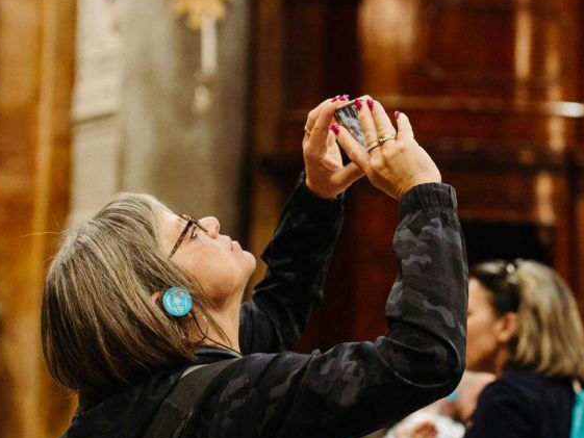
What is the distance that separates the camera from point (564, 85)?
7.58m

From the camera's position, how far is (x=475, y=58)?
7.37m

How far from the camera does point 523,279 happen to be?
3.65 m

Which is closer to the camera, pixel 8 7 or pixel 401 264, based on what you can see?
pixel 401 264

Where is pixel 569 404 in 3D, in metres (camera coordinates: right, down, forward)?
(0.67, 0.45, 3.49)

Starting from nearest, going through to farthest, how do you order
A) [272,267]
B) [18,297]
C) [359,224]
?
[272,267], [359,224], [18,297]

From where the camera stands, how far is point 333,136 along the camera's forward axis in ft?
8.32

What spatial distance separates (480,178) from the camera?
737 cm

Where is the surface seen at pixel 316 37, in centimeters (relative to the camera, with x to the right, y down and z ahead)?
(13, -97, 765)

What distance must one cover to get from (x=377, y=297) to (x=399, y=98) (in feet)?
3.37

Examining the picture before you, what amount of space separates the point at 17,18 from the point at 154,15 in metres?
1.52

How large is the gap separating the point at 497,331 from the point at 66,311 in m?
1.62

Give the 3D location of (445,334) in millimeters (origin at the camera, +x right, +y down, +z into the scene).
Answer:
(220, 166, 2066)

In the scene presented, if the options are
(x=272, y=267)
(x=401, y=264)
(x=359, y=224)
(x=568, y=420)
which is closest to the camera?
(x=401, y=264)

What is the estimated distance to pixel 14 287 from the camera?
8.46 m

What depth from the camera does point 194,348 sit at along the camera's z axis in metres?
2.29

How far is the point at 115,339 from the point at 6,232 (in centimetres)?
643

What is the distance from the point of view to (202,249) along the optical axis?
7.70ft

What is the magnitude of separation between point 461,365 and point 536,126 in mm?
5515

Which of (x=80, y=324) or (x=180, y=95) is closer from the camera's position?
(x=80, y=324)

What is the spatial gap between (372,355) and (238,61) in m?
5.50

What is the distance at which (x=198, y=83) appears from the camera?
7338 millimetres

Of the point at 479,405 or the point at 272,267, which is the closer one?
the point at 272,267
